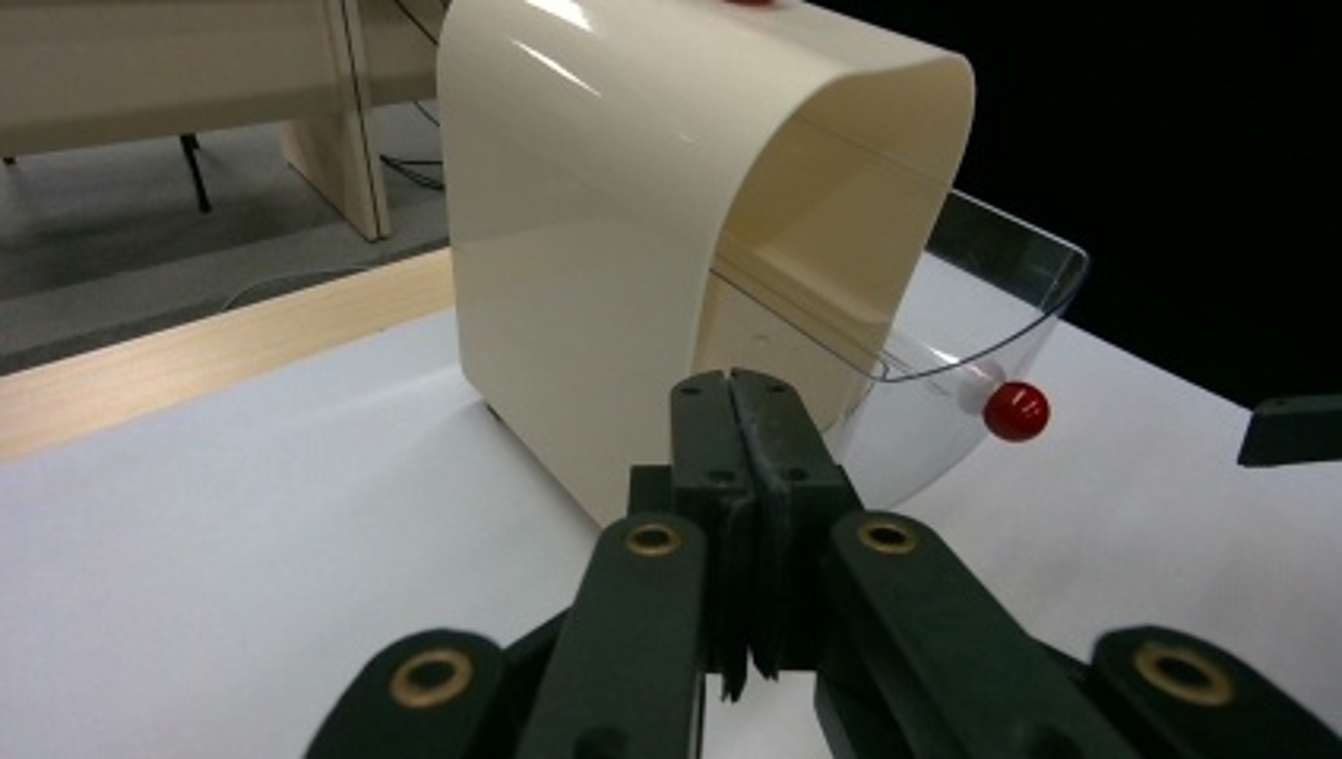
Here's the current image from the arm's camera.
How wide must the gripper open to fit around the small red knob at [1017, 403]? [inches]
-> 0.6 inches
